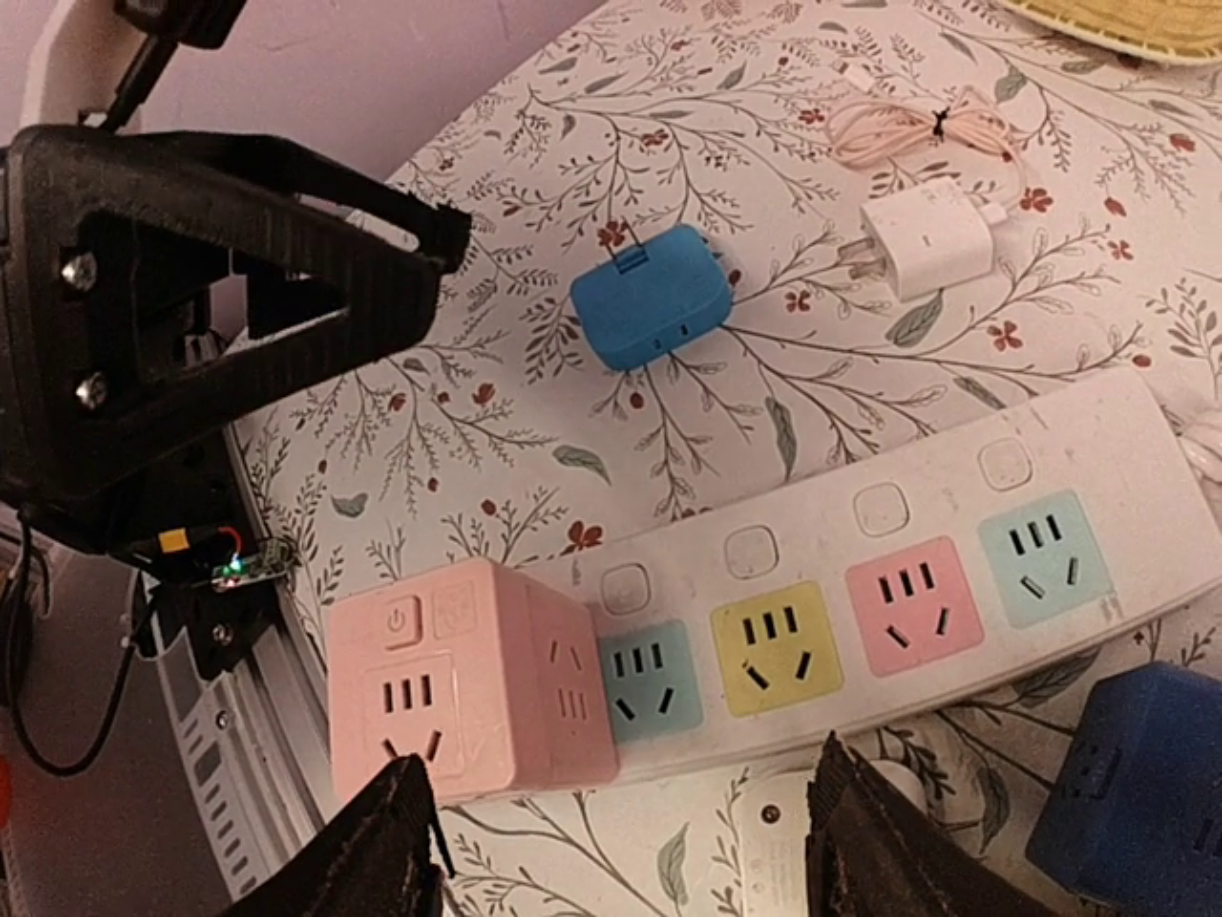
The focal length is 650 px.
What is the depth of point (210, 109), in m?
0.382
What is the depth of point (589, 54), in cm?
41.8
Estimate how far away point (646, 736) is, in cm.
18.0
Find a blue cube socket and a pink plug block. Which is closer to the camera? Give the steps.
Blue cube socket: at (659, 295), depth ~ 26.9 cm
Pink plug block: at (464, 663), depth ~ 14.7 cm
Depths: 14.7 < 26.9
Closer to the camera: pink plug block
